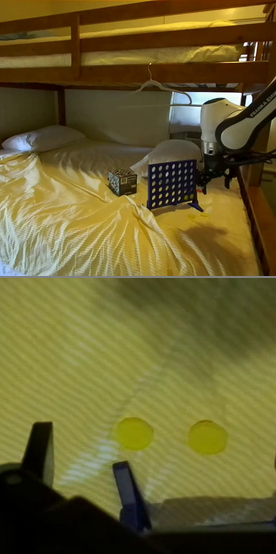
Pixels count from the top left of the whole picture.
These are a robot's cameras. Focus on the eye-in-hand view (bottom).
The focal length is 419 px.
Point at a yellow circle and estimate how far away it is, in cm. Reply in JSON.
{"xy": [134, 434], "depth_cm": 36.7}
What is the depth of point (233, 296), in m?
0.29
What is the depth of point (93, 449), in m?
0.38
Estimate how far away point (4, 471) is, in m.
0.12
